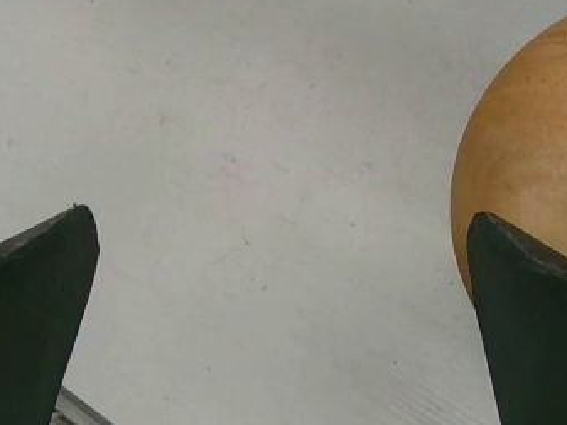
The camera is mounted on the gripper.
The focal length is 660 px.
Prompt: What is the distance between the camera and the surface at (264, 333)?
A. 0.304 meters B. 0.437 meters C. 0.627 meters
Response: B.

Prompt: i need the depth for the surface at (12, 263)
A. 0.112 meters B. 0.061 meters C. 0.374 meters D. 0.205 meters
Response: A.

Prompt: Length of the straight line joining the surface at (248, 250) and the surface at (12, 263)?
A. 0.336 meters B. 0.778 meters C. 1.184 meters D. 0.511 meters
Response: A.

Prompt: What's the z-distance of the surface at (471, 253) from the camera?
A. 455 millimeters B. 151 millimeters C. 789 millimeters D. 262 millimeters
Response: B.

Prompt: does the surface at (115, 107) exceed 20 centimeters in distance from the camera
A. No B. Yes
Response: B.

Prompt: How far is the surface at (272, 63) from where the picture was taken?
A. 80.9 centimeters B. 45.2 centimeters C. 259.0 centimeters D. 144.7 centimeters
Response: B.

